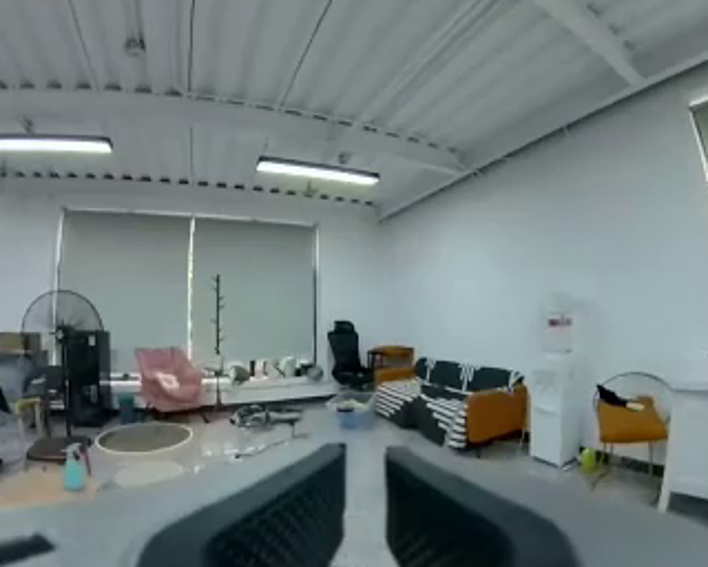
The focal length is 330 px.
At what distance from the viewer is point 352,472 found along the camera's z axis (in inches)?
93.68

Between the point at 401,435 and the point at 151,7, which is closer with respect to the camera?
the point at 151,7

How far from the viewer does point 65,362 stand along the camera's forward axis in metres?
2.784

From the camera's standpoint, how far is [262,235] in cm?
455.7

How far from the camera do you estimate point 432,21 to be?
5.440 feet

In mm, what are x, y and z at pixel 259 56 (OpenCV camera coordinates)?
(-636, -1520, 1939)

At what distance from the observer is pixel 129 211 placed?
381.9cm

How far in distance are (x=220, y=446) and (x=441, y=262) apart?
123.73 inches

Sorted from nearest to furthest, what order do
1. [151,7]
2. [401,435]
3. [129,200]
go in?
[151,7], [401,435], [129,200]

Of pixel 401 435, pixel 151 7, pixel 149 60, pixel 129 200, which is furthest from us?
pixel 129 200

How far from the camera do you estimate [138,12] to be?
1.408 metres

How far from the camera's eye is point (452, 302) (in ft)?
12.344

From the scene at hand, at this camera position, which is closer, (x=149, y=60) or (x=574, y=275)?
(x=149, y=60)

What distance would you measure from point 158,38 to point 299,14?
3.018ft

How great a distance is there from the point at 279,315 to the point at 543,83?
3.995 m

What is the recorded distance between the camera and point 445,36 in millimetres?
1769

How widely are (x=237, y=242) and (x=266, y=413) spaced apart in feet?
7.467

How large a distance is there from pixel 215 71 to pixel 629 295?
340.2 centimetres

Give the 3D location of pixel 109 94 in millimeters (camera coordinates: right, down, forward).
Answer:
(-1879, -1447, 2019)

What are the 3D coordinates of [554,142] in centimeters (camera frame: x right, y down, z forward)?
(179.6, -127.2, 258.0)

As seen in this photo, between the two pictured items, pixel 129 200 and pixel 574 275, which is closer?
pixel 574 275

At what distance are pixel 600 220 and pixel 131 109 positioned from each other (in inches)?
146.98

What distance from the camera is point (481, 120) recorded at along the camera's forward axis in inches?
107.37
